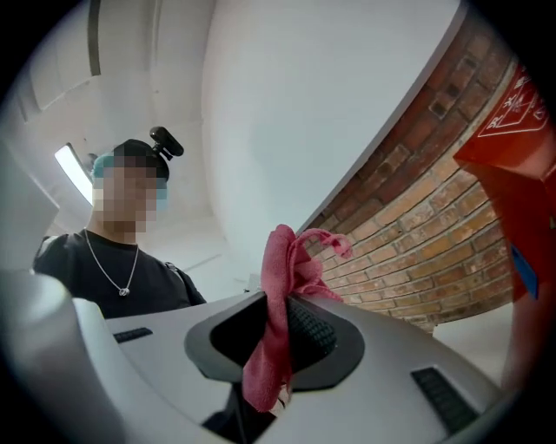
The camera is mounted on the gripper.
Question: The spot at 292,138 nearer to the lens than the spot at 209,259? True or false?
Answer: True.

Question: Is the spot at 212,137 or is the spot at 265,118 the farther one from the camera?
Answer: spot at 212,137

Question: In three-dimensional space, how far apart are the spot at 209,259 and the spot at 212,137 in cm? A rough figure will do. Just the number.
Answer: 189

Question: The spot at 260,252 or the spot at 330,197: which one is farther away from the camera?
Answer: spot at 260,252

